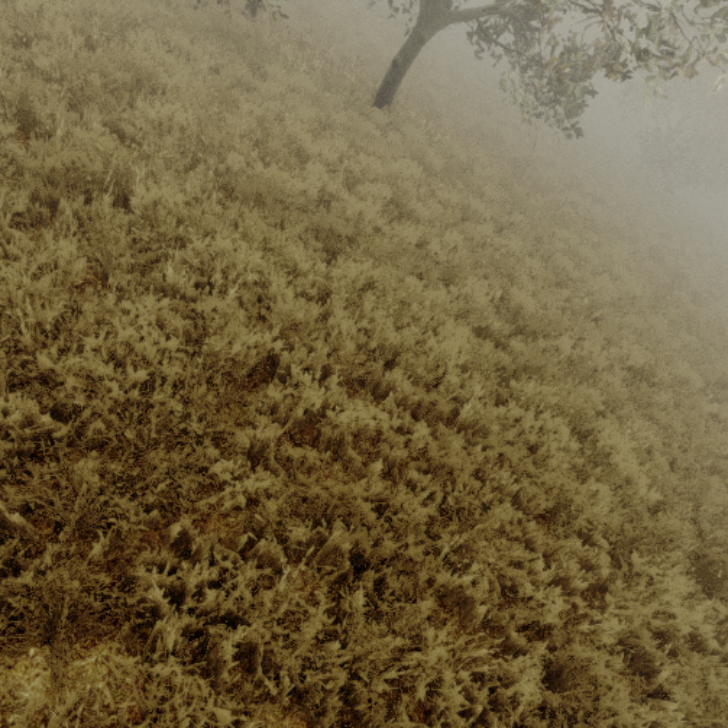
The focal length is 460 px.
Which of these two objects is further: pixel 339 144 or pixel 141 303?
pixel 339 144

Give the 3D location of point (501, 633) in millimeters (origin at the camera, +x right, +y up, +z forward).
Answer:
(1104, -2142, 3517)

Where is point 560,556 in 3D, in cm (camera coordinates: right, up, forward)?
(184, -178, 408)

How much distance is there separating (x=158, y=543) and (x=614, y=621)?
11.7 feet

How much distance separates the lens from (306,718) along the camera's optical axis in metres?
2.71

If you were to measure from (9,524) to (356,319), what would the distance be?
11.5 feet

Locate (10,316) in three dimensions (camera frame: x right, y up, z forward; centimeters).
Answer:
(-246, 33, 349)

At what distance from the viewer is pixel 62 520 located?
289 cm

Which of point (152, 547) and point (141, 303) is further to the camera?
point (141, 303)

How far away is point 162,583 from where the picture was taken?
2803 mm

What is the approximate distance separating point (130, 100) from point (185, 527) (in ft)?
20.8

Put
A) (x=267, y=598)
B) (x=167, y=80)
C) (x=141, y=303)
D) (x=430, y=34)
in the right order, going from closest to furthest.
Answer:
(x=267, y=598) → (x=141, y=303) → (x=167, y=80) → (x=430, y=34)

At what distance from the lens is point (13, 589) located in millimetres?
2465

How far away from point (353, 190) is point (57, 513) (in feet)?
21.4

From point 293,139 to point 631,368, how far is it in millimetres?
7054

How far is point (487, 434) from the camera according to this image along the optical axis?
5002mm

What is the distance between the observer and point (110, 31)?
8.00 metres

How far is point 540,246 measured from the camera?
10.7m

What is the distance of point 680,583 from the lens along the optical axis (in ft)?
13.1

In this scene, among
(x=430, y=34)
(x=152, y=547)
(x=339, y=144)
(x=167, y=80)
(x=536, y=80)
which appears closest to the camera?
(x=152, y=547)

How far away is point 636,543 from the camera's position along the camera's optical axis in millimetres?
4807

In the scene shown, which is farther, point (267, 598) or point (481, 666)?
point (481, 666)

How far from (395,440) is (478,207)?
7629 millimetres
